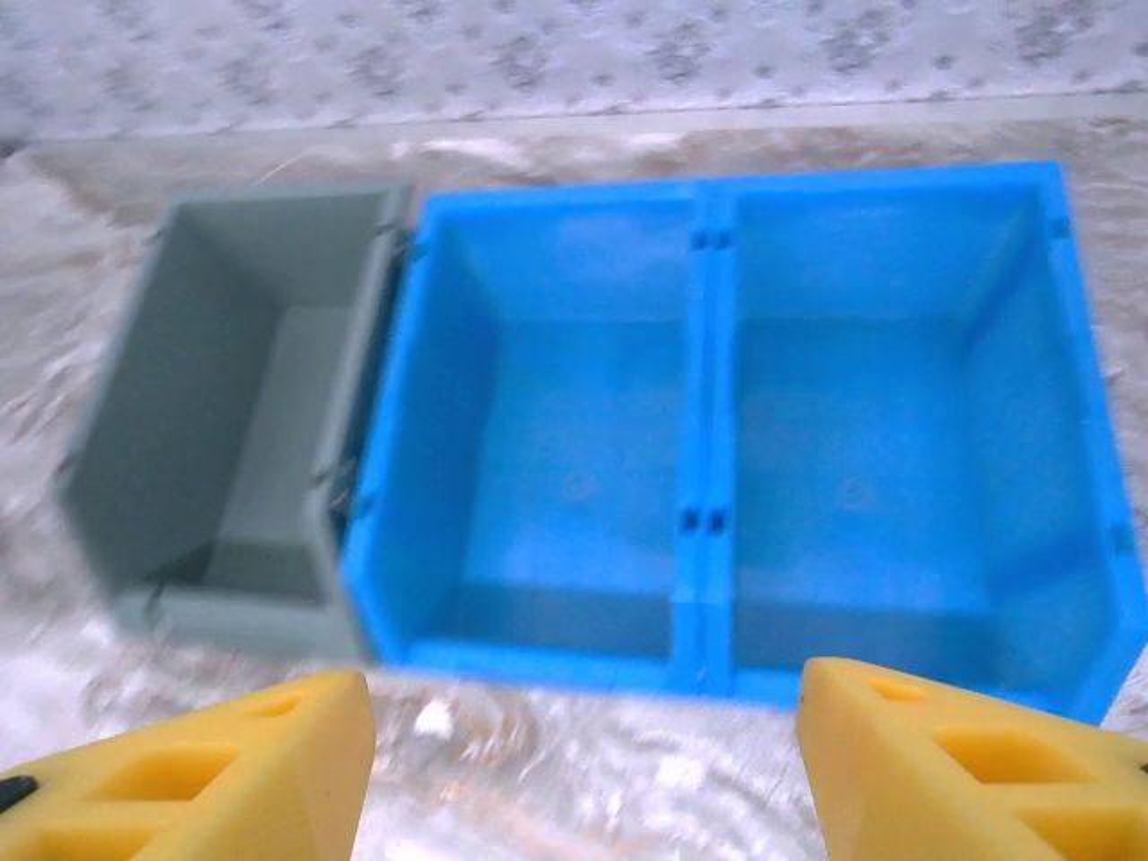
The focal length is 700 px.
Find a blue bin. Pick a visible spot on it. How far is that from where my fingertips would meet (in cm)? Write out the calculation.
Where the fingertips would meet: at (584, 696), depth ≈ 9.3 cm
Blue bin: at (711, 434), depth ≈ 29.0 cm
Ahead = object depth − fingertip depth = 29.0 − 9.3 = 19.7 cm
Right of the fingertips ≈ 5.5 cm
Down from the fingertips ≈ -3.4 cm
Total distance = √(ahead² + right² + down²) = √(19.7² + 5.5² + (-3.4)²) = 20.7 cm
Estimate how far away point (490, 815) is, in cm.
35.3
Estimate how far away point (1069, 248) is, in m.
0.292
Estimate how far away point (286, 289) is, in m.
0.472
